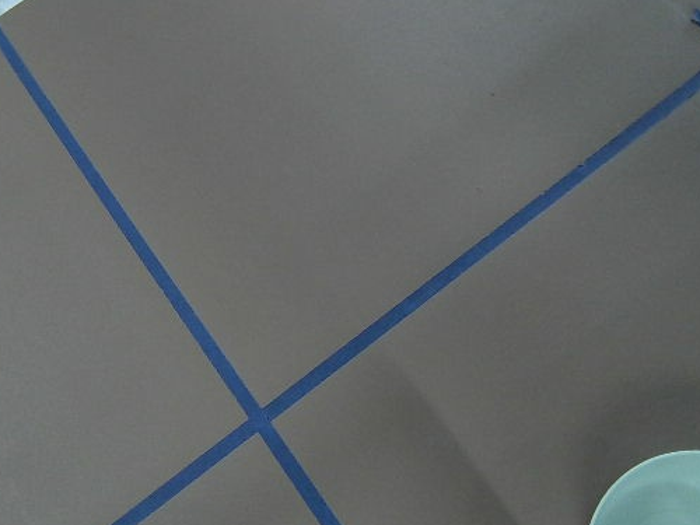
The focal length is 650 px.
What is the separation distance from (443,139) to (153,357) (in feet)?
0.796

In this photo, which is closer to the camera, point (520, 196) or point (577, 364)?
point (577, 364)

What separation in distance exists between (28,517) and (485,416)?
0.291m

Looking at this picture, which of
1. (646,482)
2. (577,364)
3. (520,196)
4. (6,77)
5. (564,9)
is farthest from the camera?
(6,77)

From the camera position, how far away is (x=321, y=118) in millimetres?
461

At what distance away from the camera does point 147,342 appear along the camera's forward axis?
16.72 inches

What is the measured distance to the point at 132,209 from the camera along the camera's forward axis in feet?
1.494

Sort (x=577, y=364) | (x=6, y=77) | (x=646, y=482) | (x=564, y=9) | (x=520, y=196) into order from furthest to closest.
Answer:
(x=6, y=77) → (x=564, y=9) → (x=520, y=196) → (x=577, y=364) → (x=646, y=482)

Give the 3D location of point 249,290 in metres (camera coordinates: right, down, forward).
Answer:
(-0.066, 0.019, 0.429)

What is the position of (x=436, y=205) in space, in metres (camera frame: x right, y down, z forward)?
(0.056, -0.038, 0.433)

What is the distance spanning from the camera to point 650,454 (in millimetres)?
376

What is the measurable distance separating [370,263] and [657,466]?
19.8 cm

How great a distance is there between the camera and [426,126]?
1.478 feet

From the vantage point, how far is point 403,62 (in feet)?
1.533

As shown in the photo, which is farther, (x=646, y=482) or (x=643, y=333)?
(x=643, y=333)

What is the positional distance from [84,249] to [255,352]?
0.480ft

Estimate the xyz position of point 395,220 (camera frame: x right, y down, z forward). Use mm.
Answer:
(30, -28, 432)

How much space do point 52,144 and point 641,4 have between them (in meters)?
0.433

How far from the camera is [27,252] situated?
1.488ft

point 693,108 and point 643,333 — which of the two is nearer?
point 643,333

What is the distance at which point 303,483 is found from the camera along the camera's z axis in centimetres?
38.9

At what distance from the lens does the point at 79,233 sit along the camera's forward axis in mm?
454

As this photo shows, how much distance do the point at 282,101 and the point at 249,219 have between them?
0.301 ft
